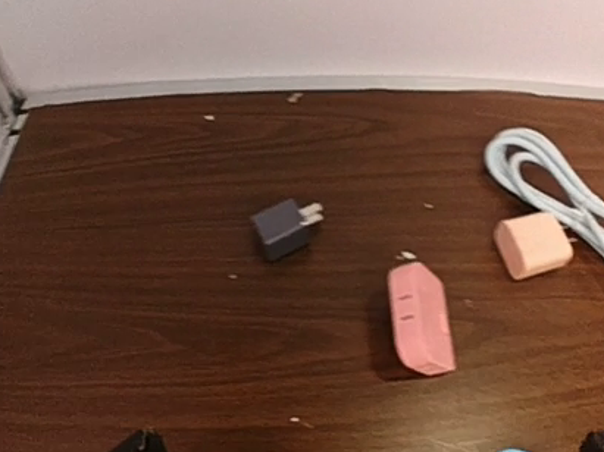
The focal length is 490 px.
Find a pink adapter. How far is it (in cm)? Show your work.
Pixel: (422, 317)
Edge pixels: (412, 261), (427, 375)
Span in pixels = √((427 - 412)² + (375 - 261)²) = 115 px
Real span ≈ 7.0 cm
Distance from the camera = focal length · real span / span in pixels = 490 · 7.0 / 115 = 29.8 cm
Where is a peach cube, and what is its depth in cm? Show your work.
Pixel: (532, 245)
Edge pixels: (498, 255), (565, 232)
Span in pixels = √((565 - 498)² + (255 - 232)²) = 71 px
Real span ≈ 5.3 cm
Distance from the camera = focal length · real span / span in pixels = 490 · 5.3 / 71 = 36.6 cm
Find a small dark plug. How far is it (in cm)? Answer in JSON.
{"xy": [282, 228], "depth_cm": 33.4}
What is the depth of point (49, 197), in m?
0.364
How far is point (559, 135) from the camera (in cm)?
44.3
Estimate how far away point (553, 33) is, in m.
0.439
